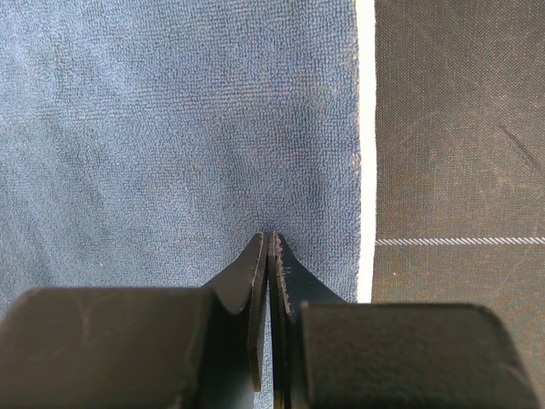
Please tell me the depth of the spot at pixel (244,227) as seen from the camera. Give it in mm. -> 155 mm.
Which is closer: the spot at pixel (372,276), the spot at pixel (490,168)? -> The spot at pixel (490,168).
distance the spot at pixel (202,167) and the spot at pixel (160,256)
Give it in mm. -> 53 mm.
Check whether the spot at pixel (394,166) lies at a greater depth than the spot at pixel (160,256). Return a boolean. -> False
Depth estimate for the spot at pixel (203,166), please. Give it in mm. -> 149 mm.
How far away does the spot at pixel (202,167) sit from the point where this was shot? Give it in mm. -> 149 mm.
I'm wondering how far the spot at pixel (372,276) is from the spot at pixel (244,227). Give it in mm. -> 62 mm.
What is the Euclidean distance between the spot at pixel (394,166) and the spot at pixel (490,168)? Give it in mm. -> 35 mm.
